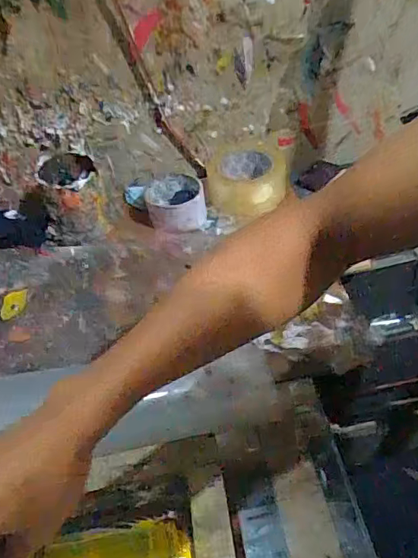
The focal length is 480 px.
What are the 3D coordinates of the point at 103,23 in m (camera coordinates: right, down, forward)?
(-0.133, -0.325, 0.645)

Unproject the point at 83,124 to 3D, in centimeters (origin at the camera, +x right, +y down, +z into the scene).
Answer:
(-17.8, -21.9, 71.6)

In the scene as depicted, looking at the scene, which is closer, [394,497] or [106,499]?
[106,499]

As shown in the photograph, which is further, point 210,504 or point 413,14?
point 413,14

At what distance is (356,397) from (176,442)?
19.9cm

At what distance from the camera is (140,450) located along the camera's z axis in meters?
0.420

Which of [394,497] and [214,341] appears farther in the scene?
[394,497]

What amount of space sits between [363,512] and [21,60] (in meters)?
0.669

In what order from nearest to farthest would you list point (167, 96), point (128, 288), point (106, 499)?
point (106, 499) → point (128, 288) → point (167, 96)

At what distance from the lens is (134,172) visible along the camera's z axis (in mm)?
792

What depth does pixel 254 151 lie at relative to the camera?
78.2cm

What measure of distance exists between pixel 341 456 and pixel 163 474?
0.185m

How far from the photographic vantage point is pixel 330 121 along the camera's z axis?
761 mm

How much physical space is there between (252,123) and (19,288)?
16.46 inches

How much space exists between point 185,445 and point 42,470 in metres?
0.154

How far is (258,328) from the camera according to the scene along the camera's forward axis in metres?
0.367

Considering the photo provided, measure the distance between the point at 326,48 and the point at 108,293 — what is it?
1.463 ft

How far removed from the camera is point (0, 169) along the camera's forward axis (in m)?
0.745

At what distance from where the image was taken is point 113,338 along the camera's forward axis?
1.921ft

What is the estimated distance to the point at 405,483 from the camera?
452 mm

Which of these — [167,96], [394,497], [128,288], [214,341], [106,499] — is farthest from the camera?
[167,96]

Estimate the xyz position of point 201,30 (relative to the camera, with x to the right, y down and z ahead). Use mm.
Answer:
(-9, -330, 669)

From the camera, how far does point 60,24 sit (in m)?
0.646
